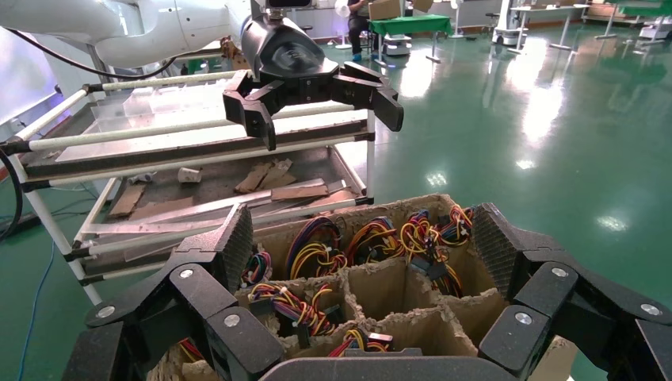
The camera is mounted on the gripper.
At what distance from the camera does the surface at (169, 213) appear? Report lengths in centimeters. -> 137.0 cm
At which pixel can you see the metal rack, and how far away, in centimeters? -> (199, 151), 106.7 cm
